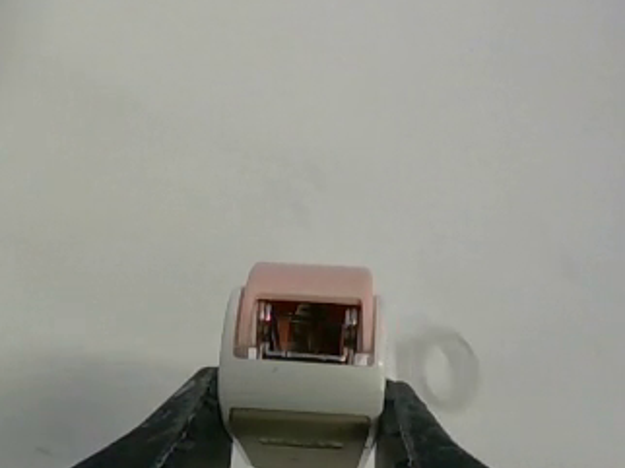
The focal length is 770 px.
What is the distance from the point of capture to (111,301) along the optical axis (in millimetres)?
359

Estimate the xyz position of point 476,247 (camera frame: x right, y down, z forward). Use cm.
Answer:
(11.1, 1.0, 51.5)

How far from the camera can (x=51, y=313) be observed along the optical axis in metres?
0.342

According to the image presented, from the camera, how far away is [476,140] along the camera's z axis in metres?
0.532

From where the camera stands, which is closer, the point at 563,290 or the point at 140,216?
the point at 140,216

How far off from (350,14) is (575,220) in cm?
24.2

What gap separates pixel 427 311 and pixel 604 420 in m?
0.204

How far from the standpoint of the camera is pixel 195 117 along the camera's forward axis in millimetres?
403

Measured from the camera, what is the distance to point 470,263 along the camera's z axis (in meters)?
0.509

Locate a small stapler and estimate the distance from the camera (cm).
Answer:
(305, 331), 13.6 cm

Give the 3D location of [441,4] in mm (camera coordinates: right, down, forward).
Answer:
(88, -154, 532)

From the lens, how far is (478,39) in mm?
549

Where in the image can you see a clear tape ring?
(437, 362)

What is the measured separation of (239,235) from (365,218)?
3.54 inches

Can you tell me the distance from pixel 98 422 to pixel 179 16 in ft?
0.688

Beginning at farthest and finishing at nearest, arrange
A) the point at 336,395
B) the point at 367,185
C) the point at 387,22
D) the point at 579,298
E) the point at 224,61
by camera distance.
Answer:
the point at 579,298 → the point at 387,22 → the point at 367,185 → the point at 224,61 → the point at 336,395

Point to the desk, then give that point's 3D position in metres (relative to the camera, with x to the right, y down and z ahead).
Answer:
[550,127], at (0.181, -0.080, 0.585)

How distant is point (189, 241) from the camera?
1.276ft

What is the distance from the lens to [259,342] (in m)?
0.134

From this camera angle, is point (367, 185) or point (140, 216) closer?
point (140, 216)
